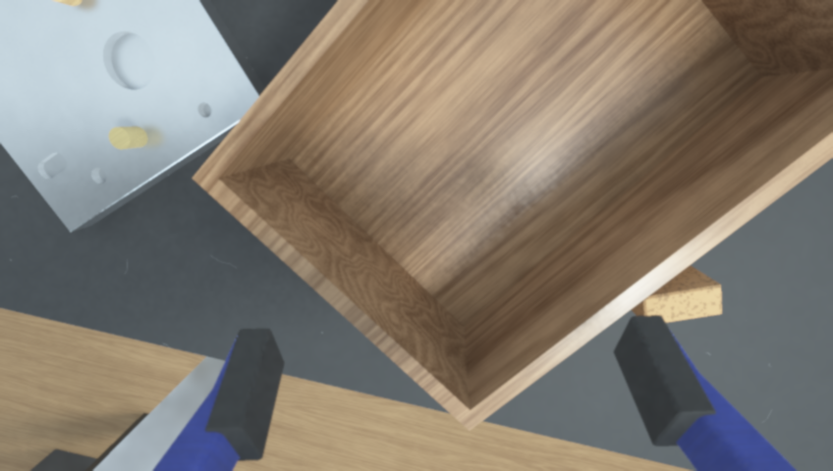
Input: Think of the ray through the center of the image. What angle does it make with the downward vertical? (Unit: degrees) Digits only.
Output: 17
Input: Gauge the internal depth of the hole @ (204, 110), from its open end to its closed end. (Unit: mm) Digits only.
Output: 5
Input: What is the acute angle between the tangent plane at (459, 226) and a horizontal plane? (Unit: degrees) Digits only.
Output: 0
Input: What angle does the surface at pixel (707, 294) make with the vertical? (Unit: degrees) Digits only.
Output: 89
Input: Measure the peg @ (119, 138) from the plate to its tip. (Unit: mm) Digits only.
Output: 13
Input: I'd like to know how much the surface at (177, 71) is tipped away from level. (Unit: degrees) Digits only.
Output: 0
